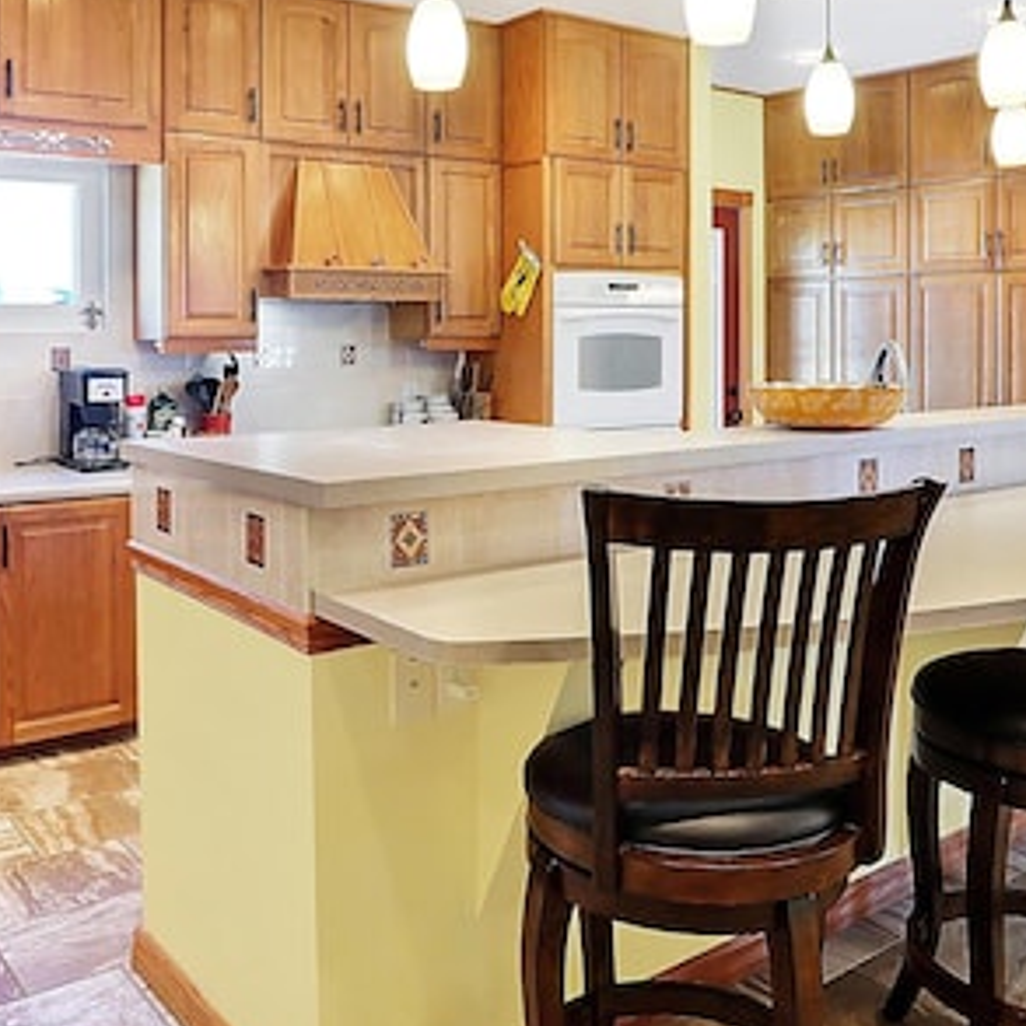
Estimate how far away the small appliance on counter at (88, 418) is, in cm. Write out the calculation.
Endpoints: (93, 367), (93, 470)
Physical size ~ 34.8 cm
Apparent size = 470 - 367 = 103 px
Focal length ~ 1230 px
Depth = focal length * physical size / apparent size = 1230 * 34.8 / 103 = 415.6 cm
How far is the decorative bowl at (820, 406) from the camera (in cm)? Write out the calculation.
Endpoints: (758, 404), (902, 408)
Physical size ~ 32.1 cm
Apparent size = sqrt((902 - 758)**2 + (408 - 404)**2) = 144 px
Depth = focal length * physical size / apparent size = 1230 * 32.1 / 144 = 274.2 cm
